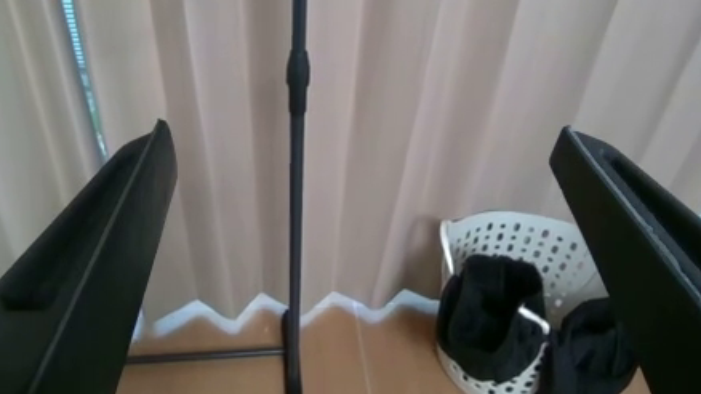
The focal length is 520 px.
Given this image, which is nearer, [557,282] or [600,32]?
[600,32]

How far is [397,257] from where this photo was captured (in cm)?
134.3

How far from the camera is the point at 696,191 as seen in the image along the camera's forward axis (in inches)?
50.34

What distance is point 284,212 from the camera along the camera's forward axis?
1188mm

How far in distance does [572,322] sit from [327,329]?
0.617m

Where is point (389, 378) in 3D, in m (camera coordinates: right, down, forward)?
(0.095, 0.444, 1.308)

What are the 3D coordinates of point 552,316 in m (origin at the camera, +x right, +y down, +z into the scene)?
(0.529, 0.310, 1.404)

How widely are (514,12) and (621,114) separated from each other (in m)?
0.371

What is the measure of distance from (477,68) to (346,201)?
0.439 m

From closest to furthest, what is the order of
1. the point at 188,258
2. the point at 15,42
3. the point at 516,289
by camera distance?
the point at 15,42, the point at 516,289, the point at 188,258

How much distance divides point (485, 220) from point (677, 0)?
0.613 meters

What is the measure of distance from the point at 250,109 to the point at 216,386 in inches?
26.13

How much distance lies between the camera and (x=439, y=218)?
129.1 cm

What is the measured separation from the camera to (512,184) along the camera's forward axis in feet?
4.097

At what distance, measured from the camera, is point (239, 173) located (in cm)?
111.3

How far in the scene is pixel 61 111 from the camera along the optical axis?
0.919m

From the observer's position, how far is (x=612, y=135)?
115.5 centimetres

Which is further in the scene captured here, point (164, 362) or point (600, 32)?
point (164, 362)

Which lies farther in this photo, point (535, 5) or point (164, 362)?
point (164, 362)

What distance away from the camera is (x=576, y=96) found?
42.38 inches

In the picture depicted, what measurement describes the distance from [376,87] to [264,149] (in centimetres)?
27.3

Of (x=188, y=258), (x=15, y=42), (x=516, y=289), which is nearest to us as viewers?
(x=15, y=42)

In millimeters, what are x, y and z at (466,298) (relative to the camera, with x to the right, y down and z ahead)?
(225, 196, 1036)
